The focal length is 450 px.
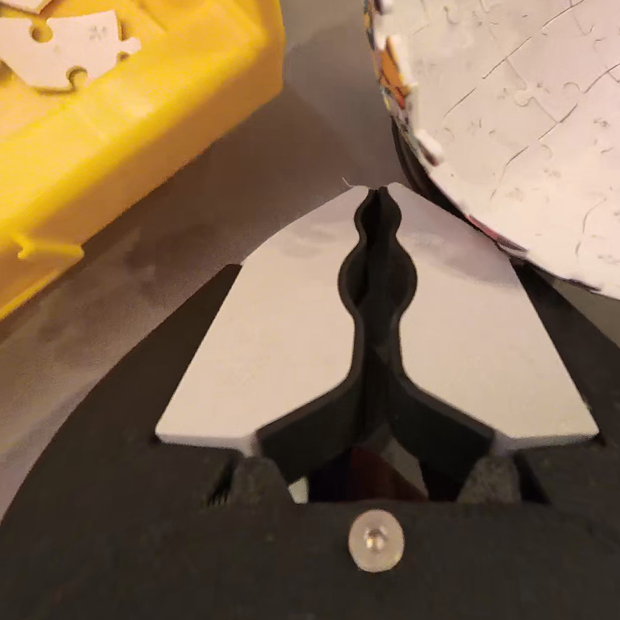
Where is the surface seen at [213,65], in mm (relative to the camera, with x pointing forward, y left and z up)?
(87, 19, 50)

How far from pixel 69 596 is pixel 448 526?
0.039 metres

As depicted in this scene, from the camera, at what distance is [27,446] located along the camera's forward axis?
0.467 feet

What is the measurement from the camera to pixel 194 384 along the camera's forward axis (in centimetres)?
7.7

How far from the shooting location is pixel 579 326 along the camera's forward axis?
0.246 feet

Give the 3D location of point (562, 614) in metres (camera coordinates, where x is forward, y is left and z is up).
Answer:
(0.047, -0.025, -0.028)

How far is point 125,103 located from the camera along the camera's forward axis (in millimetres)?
88

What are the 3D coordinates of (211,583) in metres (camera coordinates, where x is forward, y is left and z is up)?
(0.054, 0.009, -0.026)

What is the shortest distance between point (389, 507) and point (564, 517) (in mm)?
20

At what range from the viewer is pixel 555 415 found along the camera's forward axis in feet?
0.212

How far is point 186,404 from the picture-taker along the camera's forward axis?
2.94 inches

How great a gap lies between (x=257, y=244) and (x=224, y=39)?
63mm

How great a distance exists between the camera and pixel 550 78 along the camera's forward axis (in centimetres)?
11.2

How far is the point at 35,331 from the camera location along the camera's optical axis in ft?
0.462

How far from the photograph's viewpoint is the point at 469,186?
11.2 centimetres
